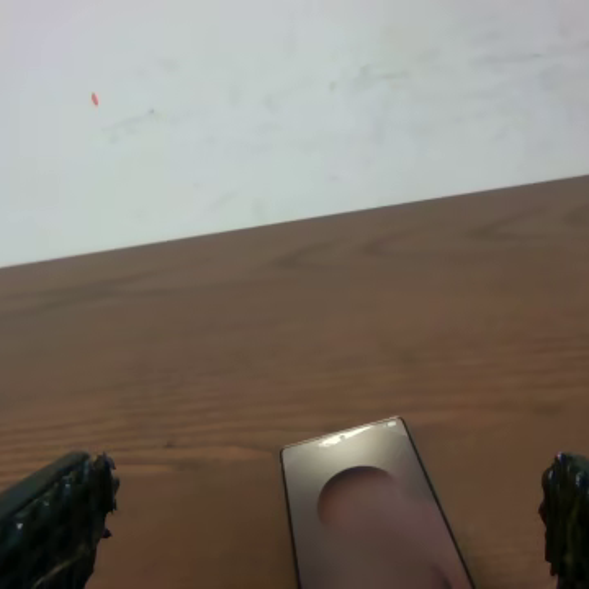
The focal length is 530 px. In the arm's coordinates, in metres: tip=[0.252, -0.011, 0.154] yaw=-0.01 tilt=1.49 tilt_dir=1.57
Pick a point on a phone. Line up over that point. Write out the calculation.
Phone: at (373, 540)
Where the gripper would land: below the picture
Offset right in the picture: about 0.002 m
Offset up in the picture: about 0.091 m
Picture right, in the arm's axes = (cos(yaw), sin(yaw)) = (cos(-0.01), sin(-0.01)) = (1.000, -0.010)
Picture up, in the arm's axes = (-sin(yaw), cos(yaw)) = (0.010, 1.000)
Move = offset right * picture right + offset up * picture up = 0.002 * (1.000, -0.010) + 0.091 * (0.010, 1.000) = (0.003, 0.091) m
New position = tip + move = (0.252, -0.011) + (0.003, 0.091) = (0.255, 0.080) m
Distance to move = sqrt(0.003^2 + 0.091^2) = 0.091 m
Lined up before the move (within 0.02 m)? 0.091 >= 0.02, so no
